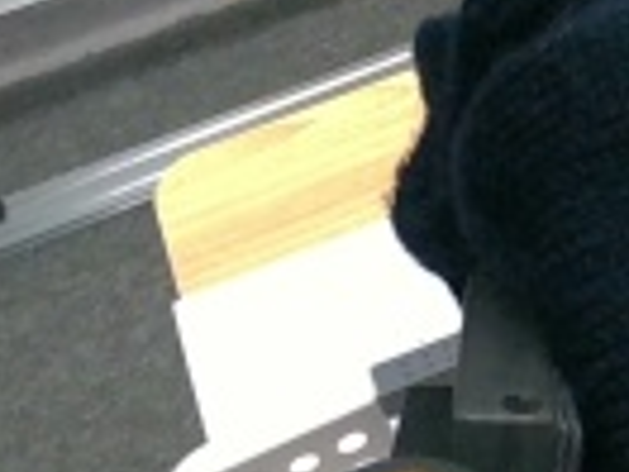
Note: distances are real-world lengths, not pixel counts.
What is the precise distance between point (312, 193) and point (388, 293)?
0.275 feet

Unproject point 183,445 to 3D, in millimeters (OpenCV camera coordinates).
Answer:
(-127, 214, 1092)

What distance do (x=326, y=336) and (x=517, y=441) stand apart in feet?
1.085

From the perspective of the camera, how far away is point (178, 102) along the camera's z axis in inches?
55.26

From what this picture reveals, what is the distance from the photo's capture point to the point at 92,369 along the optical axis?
3.870 ft

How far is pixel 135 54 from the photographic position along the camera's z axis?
1478 millimetres

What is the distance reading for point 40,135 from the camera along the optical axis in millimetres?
1426

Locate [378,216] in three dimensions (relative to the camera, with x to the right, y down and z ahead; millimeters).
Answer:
(30, -8, 462)

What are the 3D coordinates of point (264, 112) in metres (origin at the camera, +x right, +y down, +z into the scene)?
(-0.056, -0.156, 1.356)

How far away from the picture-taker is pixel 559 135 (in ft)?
0.274

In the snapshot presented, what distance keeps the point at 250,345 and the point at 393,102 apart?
15.0cm

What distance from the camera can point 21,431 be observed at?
1.155 m

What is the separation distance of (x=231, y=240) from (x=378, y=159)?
0.248ft

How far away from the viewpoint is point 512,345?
8.8cm

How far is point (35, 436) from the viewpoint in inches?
45.17

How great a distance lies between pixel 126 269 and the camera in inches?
49.20

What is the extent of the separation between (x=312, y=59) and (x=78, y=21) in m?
0.336

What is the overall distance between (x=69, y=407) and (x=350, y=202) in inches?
30.04
